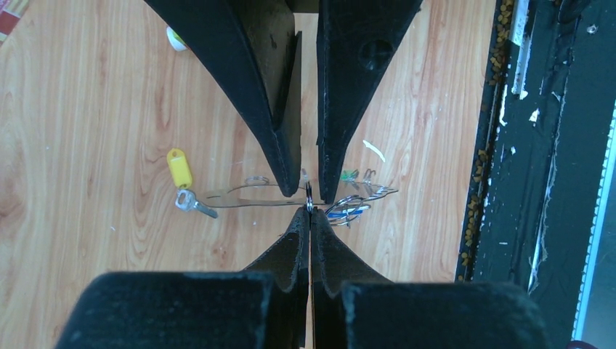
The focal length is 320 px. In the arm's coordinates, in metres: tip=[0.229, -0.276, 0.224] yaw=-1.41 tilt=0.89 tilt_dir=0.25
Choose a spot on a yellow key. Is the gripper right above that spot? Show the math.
Yellow key: pixel (176, 156)
Where the gripper would land: (329, 191)
Offset right in the picture ≈ -0.179 m
Offset up in the picture ≈ 0.037 m
Picture right, in the arm's axes = (cos(yaw), sin(yaw)) = (cos(-1.41), sin(-1.41)) = (0.160, -0.987)
Picture up, in the arm's axes = (-sin(yaw), cos(yaw)) = (0.987, 0.160)
Move = offset right * picture right + offset up * picture up = -0.179 * (0.160, -0.987) + 0.037 * (0.987, 0.160) = (0.008, 0.183) m
Goal = tip + move = (0.229, -0.276) + (0.008, 0.183) = (0.237, -0.093) m
Distance to move = sqrt(0.008^2 + 0.183^2) = 0.183 m
Lined up (within 0.02 m)? 0.183 >= 0.02, so no
